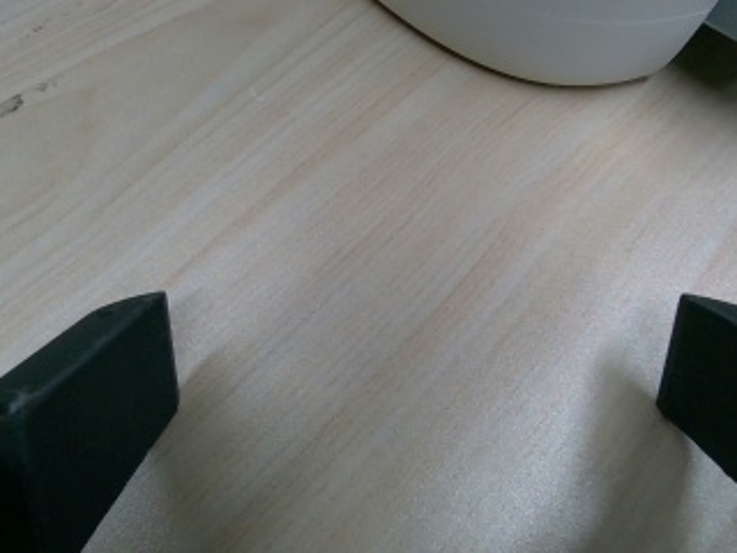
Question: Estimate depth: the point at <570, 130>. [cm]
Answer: 12.8 centimeters

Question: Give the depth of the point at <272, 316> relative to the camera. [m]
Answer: 0.106 meters

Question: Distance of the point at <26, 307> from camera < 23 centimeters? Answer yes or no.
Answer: yes

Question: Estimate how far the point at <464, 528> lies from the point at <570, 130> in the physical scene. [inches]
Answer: 3.9 inches

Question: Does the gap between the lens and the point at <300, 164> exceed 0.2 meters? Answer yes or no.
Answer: no

